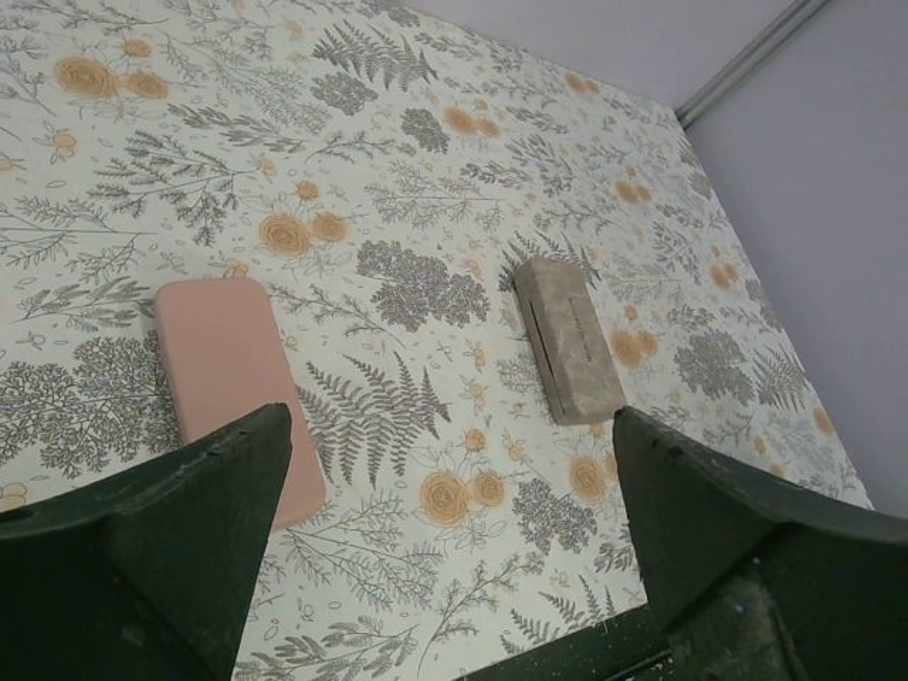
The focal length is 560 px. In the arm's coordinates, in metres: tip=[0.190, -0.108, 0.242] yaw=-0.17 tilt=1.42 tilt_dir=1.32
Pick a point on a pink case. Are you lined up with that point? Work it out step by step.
Pink case: pixel (222, 348)
Spot straight below the gripper: (255, 554)
Offset right in the picture ≈ -0.048 m
Offset up in the picture ≈ 0.110 m
Picture right, in the arm's axes = (cos(yaw), sin(yaw)) = (cos(-0.17), sin(-0.17)) = (0.986, -0.169)
Picture up, in the arm's axes = (-sin(yaw), cos(yaw)) = (0.169, 0.986)
Move = offset right · picture right + offset up · picture up = -0.048 · (0.986, -0.169) + 0.110 · (0.169, 0.986) = (-0.029, 0.117) m
Target = tip + move = (0.190, -0.108) + (-0.029, 0.117) = (0.161, 0.009) m
Distance to move = √((-0.029)² + 0.117²) = 0.121 m
Lined up (within 0.02 m)? 0.121 ≥ 0.02, so no
